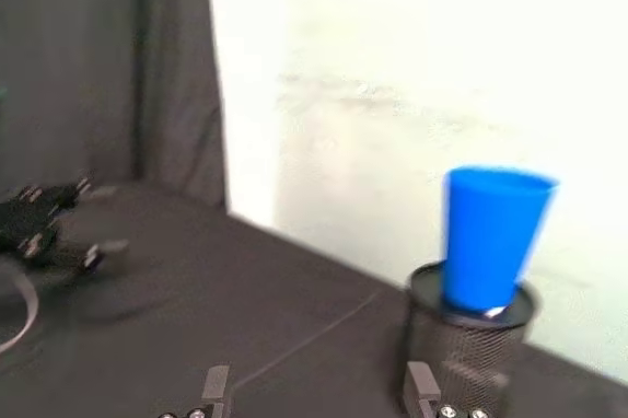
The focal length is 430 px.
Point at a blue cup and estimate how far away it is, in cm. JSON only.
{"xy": [498, 205], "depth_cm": 24.2}
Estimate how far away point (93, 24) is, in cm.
73.1
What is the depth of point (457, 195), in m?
0.258
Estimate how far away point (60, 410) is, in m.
0.318
